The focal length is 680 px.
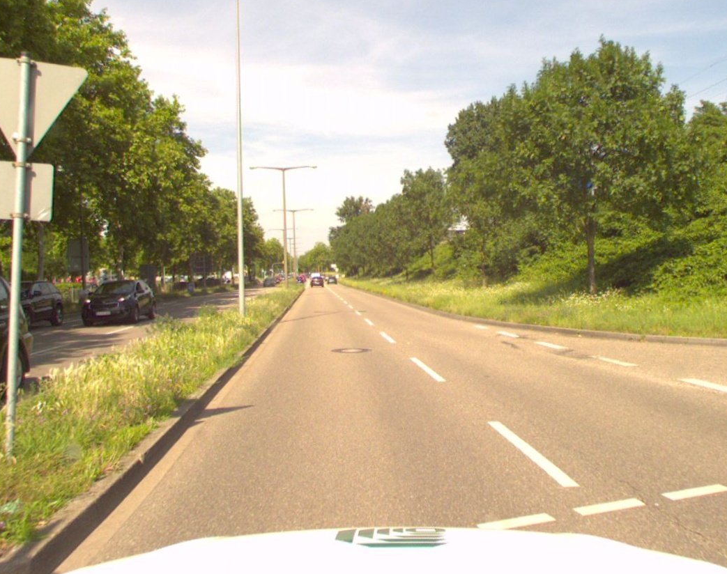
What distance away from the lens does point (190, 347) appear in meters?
10.2

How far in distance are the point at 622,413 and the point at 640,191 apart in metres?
14.6

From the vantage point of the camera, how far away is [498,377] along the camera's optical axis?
9449 mm

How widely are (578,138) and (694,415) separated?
46.2 feet

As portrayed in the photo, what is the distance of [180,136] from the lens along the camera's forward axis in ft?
162

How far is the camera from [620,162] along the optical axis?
19.8 meters

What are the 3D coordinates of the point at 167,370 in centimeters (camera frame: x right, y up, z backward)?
(-241, -101, -843)

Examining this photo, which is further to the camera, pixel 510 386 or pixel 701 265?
pixel 701 265

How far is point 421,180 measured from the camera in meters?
50.5

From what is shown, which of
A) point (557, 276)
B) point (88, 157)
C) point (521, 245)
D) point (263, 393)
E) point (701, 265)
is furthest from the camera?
point (521, 245)

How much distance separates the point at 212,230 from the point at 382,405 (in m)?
59.3

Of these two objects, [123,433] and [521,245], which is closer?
[123,433]

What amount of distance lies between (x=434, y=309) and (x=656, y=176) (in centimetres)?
1114

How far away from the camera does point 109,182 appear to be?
108ft

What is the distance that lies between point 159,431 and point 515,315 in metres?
15.4

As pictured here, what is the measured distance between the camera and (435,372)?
1019cm

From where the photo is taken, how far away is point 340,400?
796 cm

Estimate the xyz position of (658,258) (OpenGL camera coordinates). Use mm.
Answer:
(10023, 941, -22655)

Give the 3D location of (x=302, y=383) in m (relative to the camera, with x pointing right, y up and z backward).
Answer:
(-0.82, -1.29, -9.21)

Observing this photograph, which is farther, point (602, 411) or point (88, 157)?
point (88, 157)

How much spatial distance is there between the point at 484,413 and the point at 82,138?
101ft

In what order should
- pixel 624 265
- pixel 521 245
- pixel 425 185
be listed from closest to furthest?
pixel 624 265, pixel 521 245, pixel 425 185

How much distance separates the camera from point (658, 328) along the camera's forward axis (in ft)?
49.6
